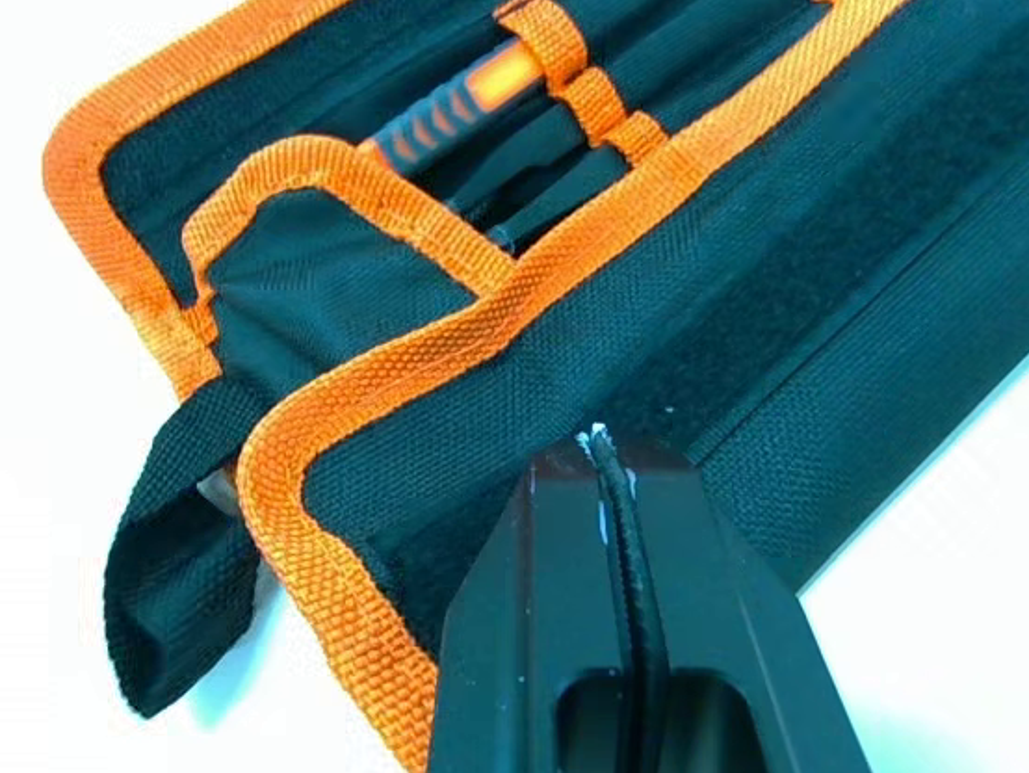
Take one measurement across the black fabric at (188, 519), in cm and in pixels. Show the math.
Physical span ≈ 4.9 cm
Edges: (163, 709), (206, 385)
Span in pixels = √((206 − 163)² + (709 − 385)²) = 327 px
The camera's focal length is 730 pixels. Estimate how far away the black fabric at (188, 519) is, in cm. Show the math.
Depth = focal length × physical span / span in pixels = 730 × 4.9 / 327 = 10.9 cm
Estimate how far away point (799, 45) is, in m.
0.14
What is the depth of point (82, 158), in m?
0.14
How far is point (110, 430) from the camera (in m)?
0.13
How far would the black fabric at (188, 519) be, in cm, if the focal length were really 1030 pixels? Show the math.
Depth = focal length × physical span / span in pixels = 1030 × 4.9 / 327 = 15.4 cm
